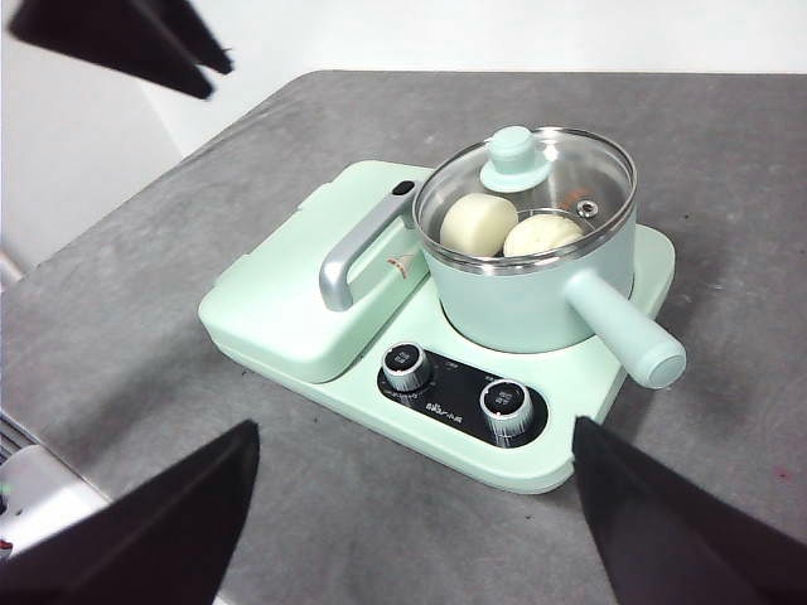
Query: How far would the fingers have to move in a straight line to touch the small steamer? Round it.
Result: Distance is 26 centimetres.
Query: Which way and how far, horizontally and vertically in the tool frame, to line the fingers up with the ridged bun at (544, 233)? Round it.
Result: Shift 9 centimetres to the right and 3 centimetres down.
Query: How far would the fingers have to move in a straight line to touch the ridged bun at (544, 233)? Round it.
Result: Distance is 30 centimetres.
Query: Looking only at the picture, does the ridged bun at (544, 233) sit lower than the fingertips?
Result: No.
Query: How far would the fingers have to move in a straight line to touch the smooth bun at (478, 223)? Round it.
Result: Distance is 32 centimetres.
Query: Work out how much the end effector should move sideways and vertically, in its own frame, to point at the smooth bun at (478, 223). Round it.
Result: Aligning the claw with the smooth bun at (478, 223) in the gripper's own frame takes 5 centimetres to the right and 3 centimetres down.
